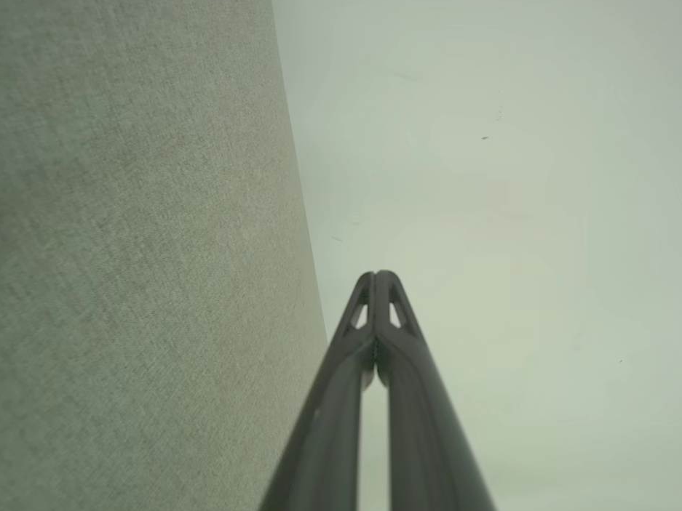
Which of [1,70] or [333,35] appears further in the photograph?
[333,35]

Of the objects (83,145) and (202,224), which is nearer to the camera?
(83,145)

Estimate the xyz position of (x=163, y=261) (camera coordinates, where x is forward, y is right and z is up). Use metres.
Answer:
(0.200, -0.096, -0.003)

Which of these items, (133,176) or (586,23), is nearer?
(133,176)

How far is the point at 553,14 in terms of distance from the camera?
1.401 ft

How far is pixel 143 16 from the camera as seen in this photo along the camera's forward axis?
190 millimetres

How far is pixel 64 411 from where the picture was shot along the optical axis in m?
0.14

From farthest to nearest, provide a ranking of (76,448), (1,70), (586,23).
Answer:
(586,23) > (76,448) > (1,70)

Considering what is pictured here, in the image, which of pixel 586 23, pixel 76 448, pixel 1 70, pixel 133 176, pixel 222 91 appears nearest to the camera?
pixel 1 70

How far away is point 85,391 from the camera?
0.497ft

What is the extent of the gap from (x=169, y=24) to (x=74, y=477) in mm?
233

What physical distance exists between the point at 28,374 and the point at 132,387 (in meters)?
0.05

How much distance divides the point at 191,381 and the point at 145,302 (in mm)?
64

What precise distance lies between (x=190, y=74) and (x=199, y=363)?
0.18 meters

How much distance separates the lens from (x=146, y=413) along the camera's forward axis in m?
0.18

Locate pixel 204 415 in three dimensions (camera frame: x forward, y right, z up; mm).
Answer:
(233, -89, -105)

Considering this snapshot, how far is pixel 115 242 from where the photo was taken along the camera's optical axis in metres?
0.17

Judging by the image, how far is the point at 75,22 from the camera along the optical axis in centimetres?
15.1

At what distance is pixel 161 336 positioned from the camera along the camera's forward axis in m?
0.20

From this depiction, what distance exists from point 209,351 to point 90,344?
3.58 inches

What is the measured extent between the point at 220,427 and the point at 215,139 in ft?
0.66

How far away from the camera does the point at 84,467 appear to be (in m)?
0.15

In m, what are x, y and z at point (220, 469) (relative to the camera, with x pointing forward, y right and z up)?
(0.248, -0.085, -0.152)
